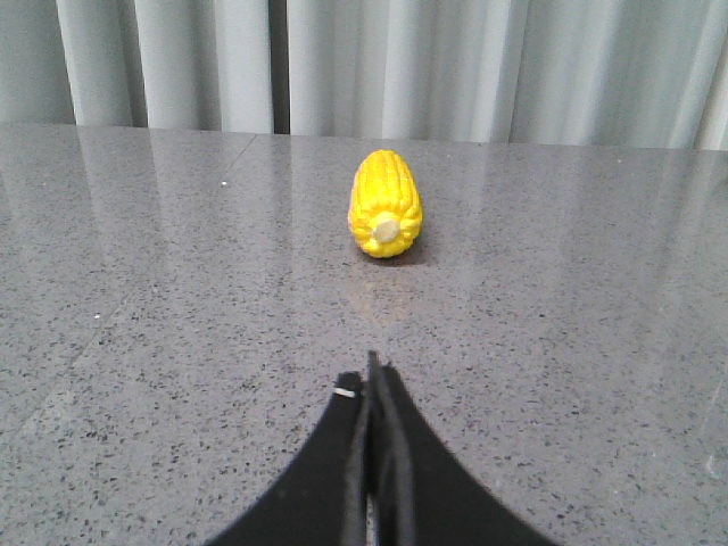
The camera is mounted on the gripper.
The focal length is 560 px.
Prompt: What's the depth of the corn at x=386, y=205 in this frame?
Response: 35.3 cm.

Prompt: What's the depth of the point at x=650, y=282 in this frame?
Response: 36.0 cm.

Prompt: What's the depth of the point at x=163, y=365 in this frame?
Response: 26.3 cm.

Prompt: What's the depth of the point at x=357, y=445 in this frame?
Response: 8.4 cm.

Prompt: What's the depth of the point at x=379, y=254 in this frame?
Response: 36.2 cm.

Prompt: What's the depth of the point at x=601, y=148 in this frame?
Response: 68.6 cm.

